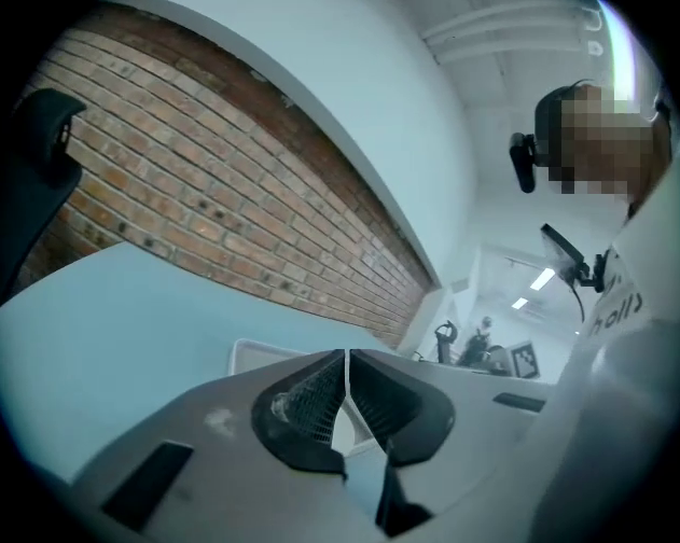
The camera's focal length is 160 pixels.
The point at <476, 254> or the brick wall at <210, 200>, farther from camera?
point at <476, 254>
Measure the point at <332, 239> to the brick wall at <210, 200>, straight line. Use centimeters. Just the number.
50.3
How far is the point at <482, 252> to the point at <476, 254> (centimeters)? Just the number.
17.3
Find the distance between the point at <349, 262> and the camera. Use centimeters. Just the number.
84.8
